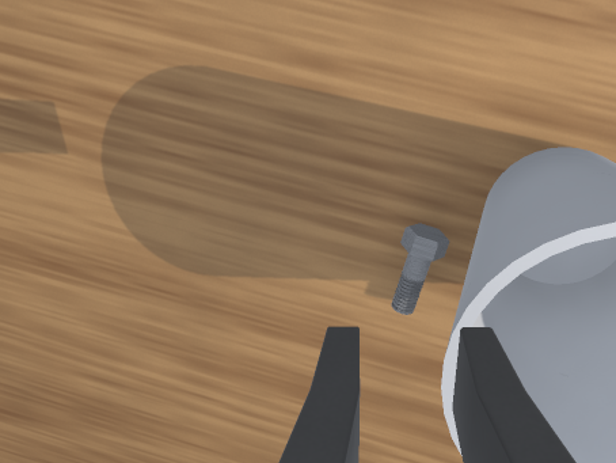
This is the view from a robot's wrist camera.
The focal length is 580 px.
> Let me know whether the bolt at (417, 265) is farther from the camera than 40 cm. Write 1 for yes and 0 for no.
0
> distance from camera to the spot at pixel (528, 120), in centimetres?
20.7 cm
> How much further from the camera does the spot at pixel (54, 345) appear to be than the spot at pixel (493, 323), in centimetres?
12.0 cm
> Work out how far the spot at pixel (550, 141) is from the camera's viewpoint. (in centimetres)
20.8 cm
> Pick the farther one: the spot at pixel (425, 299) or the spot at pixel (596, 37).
the spot at pixel (425, 299)
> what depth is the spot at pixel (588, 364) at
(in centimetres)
18.3 cm
